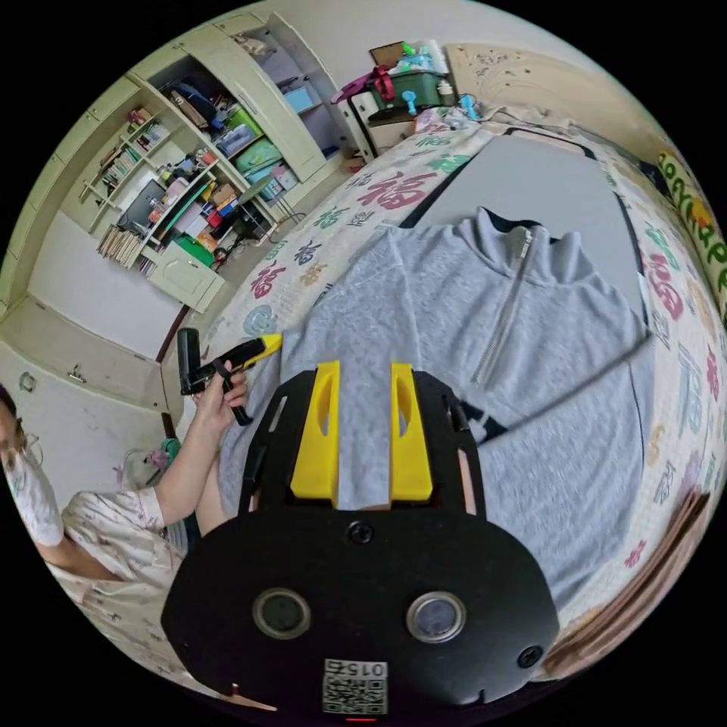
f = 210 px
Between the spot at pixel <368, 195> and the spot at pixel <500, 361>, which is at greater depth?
the spot at pixel <368, 195>
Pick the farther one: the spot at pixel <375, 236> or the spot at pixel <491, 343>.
the spot at pixel <375, 236>
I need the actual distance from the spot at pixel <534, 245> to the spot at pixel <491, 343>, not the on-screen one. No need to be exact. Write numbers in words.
twenty-one centimetres
